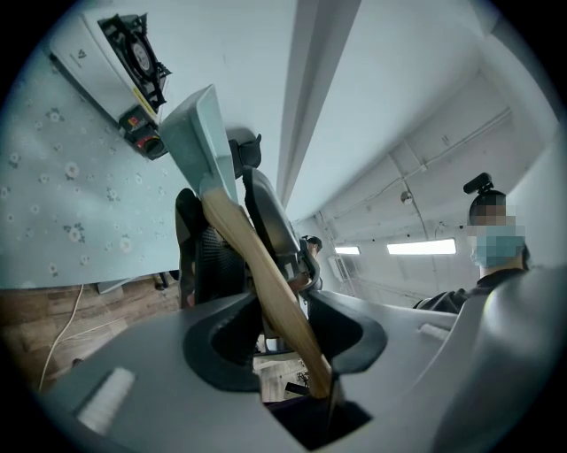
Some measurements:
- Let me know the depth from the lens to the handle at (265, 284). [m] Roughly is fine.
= 0.1
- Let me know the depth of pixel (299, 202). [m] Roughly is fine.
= 2.4
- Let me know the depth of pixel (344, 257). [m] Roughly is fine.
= 4.5
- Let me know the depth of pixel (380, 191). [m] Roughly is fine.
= 2.1
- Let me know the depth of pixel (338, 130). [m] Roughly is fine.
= 0.8
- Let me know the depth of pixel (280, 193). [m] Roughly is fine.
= 2.0
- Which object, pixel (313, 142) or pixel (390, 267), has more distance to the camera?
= pixel (390, 267)
